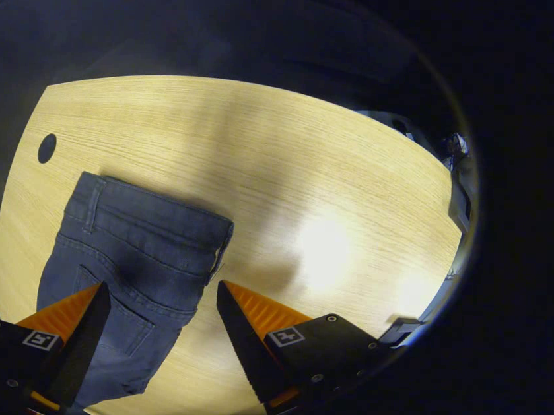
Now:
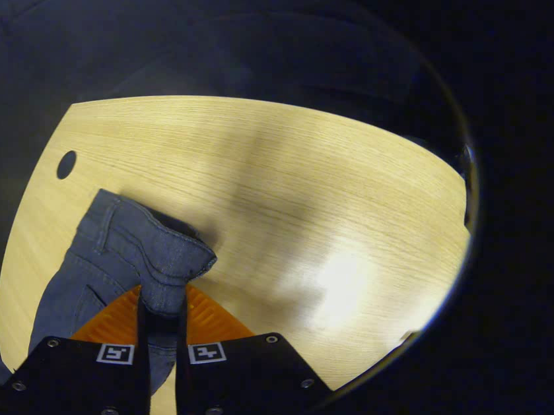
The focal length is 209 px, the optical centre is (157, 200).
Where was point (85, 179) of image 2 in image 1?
[67, 162]
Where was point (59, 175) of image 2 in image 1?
[41, 159]
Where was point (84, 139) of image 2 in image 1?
[62, 121]
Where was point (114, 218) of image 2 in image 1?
[101, 198]
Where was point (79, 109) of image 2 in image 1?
[55, 90]
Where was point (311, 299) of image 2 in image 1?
[288, 273]
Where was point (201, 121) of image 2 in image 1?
[180, 102]
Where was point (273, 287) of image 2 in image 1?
[253, 262]
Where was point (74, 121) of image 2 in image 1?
[51, 103]
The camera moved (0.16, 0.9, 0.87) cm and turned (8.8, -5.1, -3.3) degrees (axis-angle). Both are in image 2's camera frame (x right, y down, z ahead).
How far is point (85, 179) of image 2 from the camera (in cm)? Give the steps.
Match in image 1: (67, 162)
Lens distortion: too large to triangulate
Depth ≈ 27.1 cm
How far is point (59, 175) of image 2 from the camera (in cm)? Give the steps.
Match in image 1: (41, 159)
Lens distortion: too large to triangulate
Depth ≈ 32.0 cm
